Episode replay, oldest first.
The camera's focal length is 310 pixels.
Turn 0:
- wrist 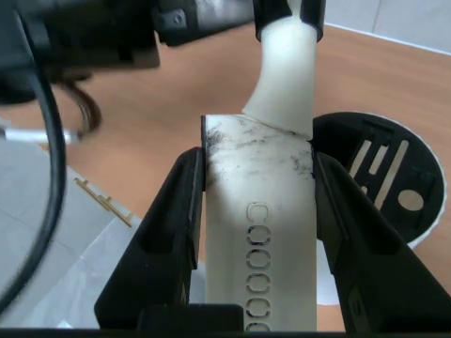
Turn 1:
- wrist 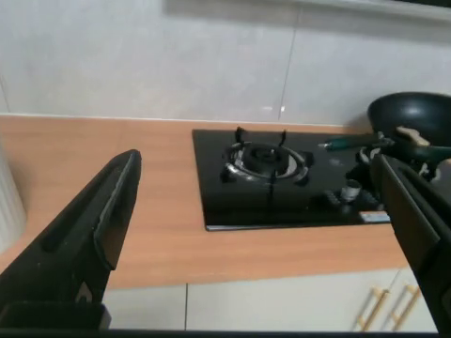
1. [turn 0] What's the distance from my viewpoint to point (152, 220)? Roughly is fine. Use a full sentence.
From the look of it, point (152, 220) is 0.09 m from the camera.
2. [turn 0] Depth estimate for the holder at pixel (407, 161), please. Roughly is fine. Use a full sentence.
The holder at pixel (407, 161) appears at a camera distance of 0.28 m.
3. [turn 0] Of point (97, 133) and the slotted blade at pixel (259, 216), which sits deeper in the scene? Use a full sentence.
In terms of distance to the camera, between point (97, 133) and the slotted blade at pixel (259, 216) the larger belongs to point (97, 133).
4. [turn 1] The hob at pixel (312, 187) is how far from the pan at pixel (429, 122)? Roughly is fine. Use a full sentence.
The distance separating the pan at pixel (429, 122) and the hob at pixel (312, 187) is roughly 0.39 m.
